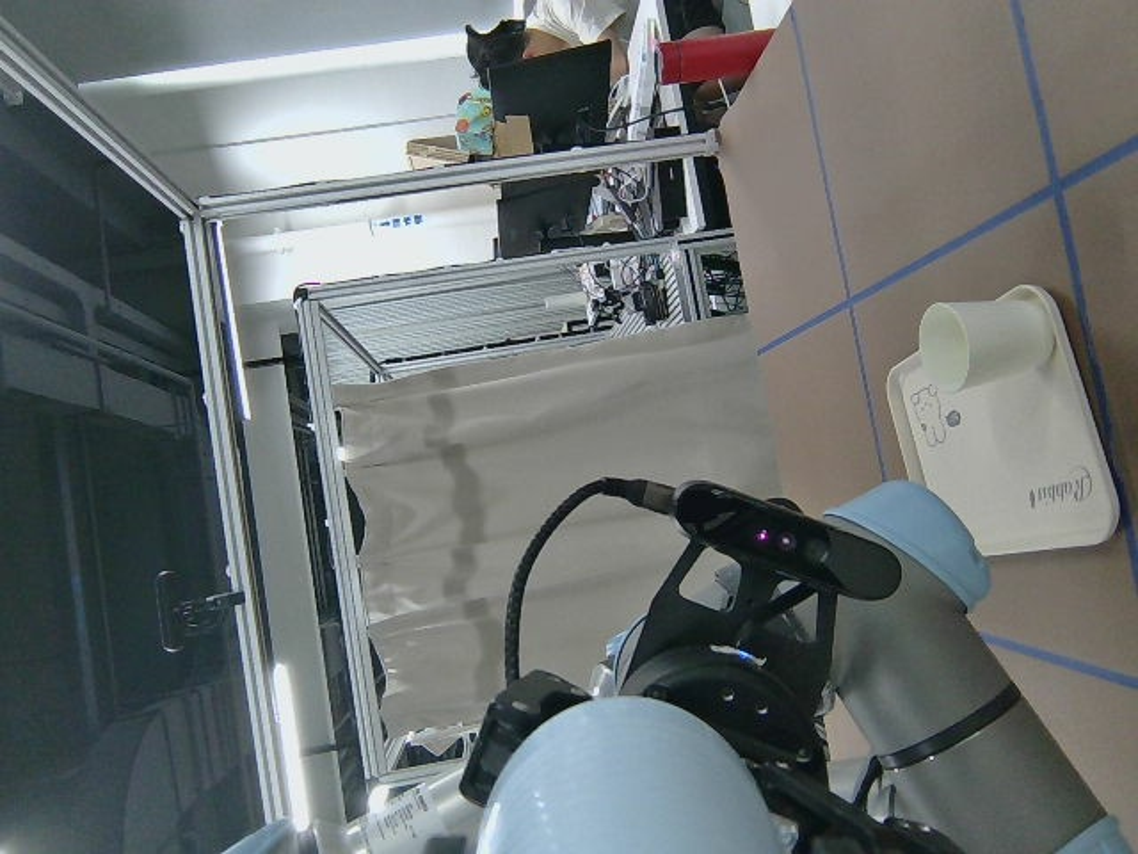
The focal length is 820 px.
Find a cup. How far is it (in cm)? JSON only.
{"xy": [973, 342], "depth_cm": 65.2}
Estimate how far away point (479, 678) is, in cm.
197.2
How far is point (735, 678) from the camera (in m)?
0.307
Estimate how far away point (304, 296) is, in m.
2.054
